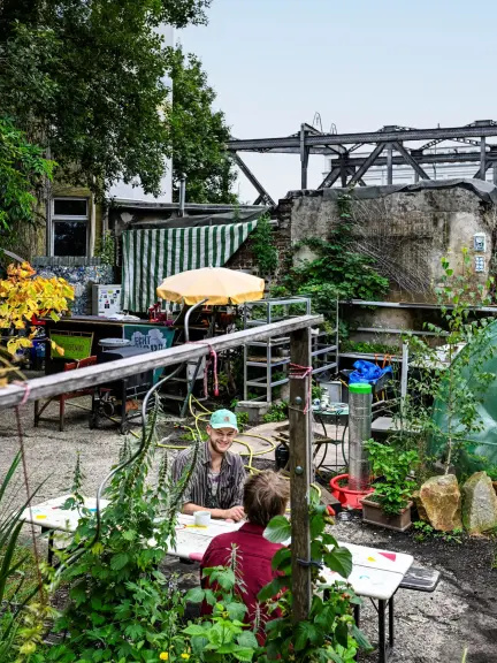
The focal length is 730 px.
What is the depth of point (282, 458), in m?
7.641
